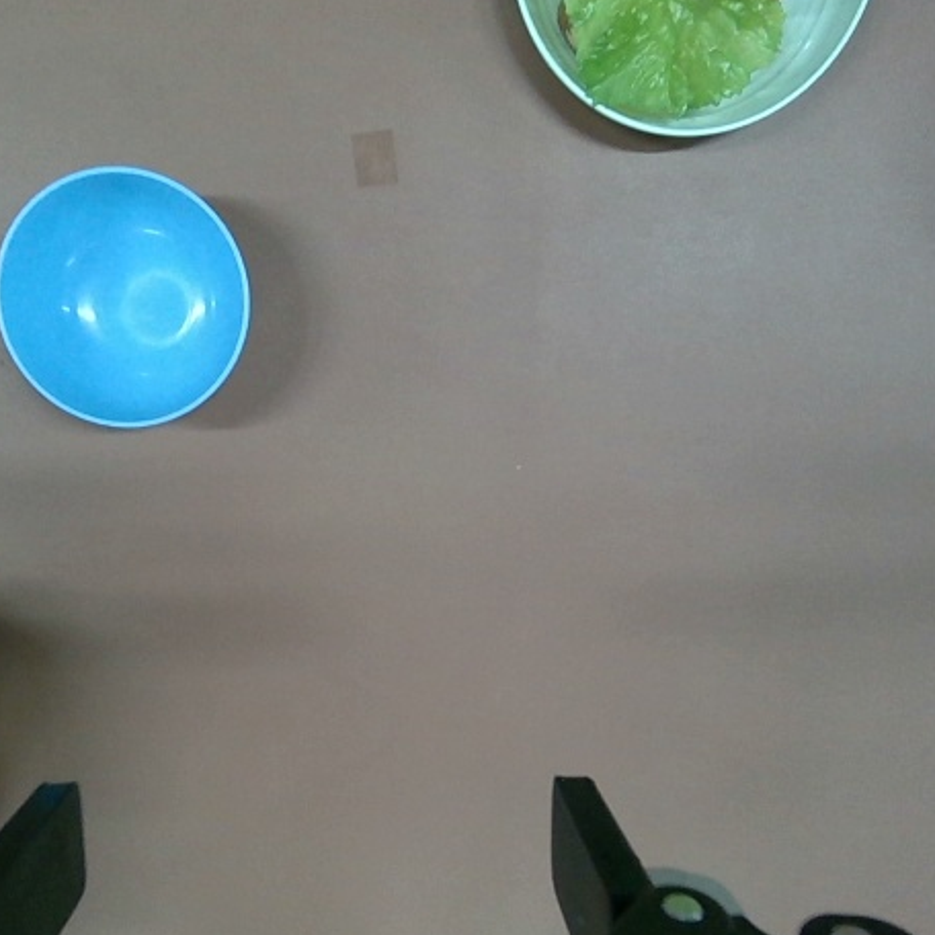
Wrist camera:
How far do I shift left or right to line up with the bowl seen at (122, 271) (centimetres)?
Left 13.5 cm.

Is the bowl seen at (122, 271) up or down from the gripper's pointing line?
Up.

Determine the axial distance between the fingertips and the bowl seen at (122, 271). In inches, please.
About 12.3 in.

